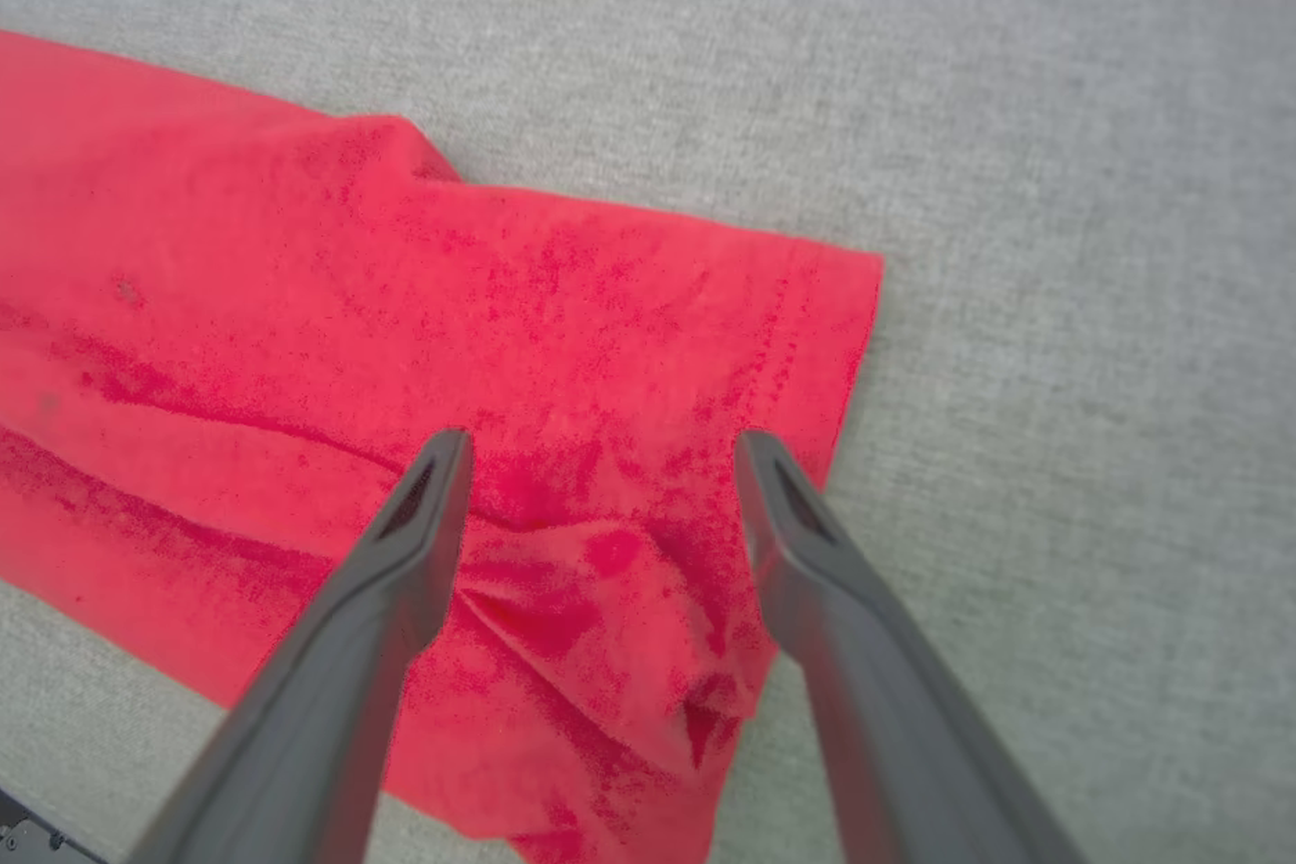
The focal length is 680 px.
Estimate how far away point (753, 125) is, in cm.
14.8
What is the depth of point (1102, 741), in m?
0.111
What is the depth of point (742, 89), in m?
0.151
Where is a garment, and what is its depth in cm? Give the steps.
Pixel: (266, 266)
Edges: (144, 659), (302, 108)
Size in the image = √((302 - 144)² + (659 - 108)²) = 573 px
Real size ≈ 13.4 cm
Depth = focal length · real size / size in the image = 680 · 13.4 / 573 = 15.9 cm
